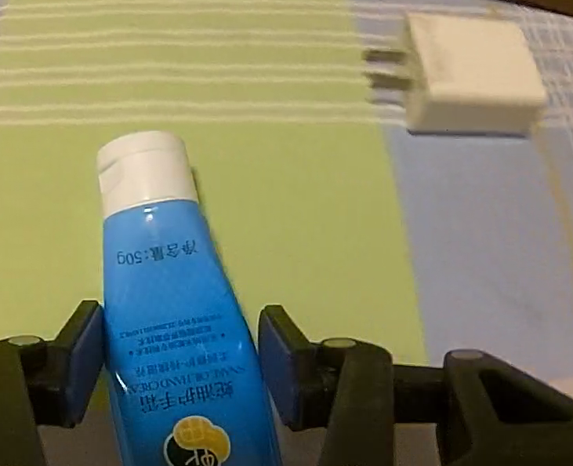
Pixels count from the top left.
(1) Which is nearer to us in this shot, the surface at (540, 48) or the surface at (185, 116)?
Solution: The surface at (185, 116), I think.
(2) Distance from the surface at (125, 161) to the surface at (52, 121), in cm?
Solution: I get 5.1 cm.
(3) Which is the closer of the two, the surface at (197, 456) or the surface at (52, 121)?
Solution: The surface at (197, 456), I think.
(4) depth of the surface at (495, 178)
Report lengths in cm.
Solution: It's roughly 21.0 cm from the lens.
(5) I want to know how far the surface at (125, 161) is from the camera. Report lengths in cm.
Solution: About 15.9 cm from the camera.
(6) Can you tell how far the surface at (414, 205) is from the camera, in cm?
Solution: Close to 20.0 cm.
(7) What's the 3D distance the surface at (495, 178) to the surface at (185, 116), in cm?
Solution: My estimate is 11.6 cm.
